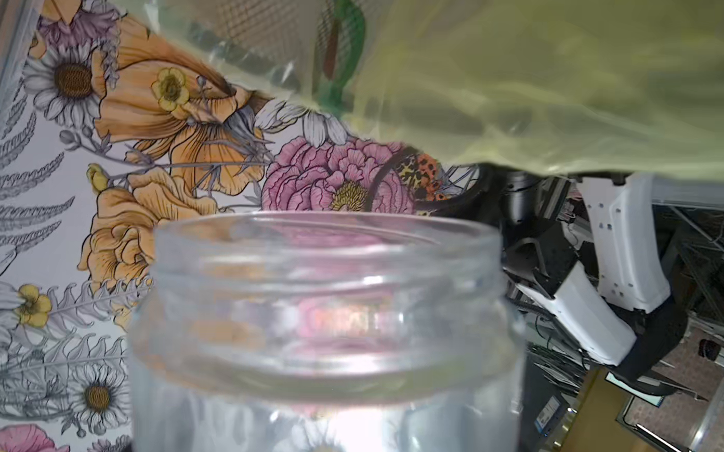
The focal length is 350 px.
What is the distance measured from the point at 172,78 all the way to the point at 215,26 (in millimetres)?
486

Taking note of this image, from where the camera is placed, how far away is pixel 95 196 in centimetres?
52.6

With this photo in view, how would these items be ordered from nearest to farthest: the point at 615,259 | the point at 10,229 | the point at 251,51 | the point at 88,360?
the point at 251,51 < the point at 615,259 < the point at 10,229 < the point at 88,360

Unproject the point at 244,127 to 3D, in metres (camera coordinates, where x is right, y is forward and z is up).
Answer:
(-0.208, 0.590, 0.160)

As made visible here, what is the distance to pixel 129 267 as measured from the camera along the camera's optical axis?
1.826 feet

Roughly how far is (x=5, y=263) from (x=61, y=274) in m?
0.079

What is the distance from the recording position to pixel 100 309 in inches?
21.72

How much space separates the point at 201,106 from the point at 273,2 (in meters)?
0.481

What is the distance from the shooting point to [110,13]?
49.9 centimetres

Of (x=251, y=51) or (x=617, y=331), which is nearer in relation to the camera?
(x=251, y=51)

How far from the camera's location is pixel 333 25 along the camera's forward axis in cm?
15.5

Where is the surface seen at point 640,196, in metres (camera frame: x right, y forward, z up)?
(0.313, 0.439, 0.031)

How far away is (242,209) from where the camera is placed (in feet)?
1.993

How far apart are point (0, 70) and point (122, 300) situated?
364 mm

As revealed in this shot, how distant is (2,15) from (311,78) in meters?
0.589

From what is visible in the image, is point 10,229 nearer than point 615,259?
No

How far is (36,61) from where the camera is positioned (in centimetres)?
47.3

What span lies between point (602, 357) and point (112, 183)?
74.6 centimetres

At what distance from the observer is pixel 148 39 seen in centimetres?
52.0

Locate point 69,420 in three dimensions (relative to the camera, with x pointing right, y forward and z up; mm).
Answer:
(-514, 552, -318)

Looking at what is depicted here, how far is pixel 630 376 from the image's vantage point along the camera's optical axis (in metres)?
0.472

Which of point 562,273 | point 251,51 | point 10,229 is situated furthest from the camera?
point 10,229

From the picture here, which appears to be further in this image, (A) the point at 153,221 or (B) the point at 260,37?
(A) the point at 153,221
